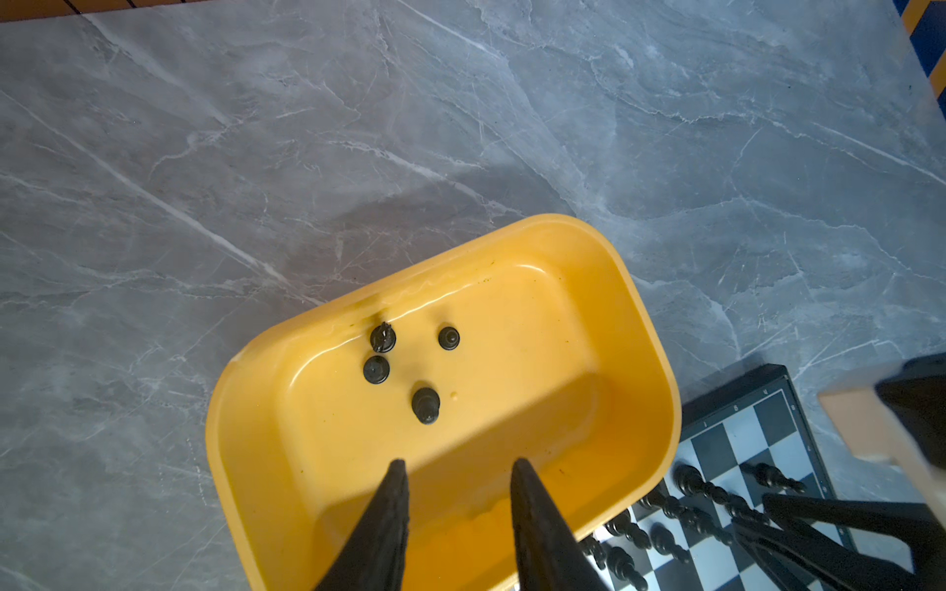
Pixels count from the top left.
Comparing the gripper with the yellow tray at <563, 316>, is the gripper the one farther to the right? Nope
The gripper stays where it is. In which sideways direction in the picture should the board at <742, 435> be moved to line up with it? Left
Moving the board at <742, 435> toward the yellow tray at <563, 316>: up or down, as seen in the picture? Up
